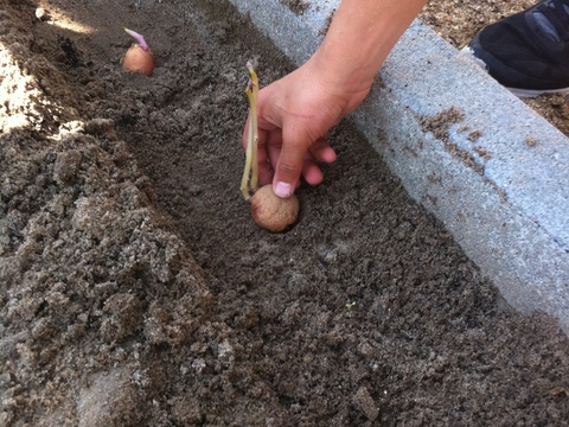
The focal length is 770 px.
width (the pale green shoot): 1 cm.
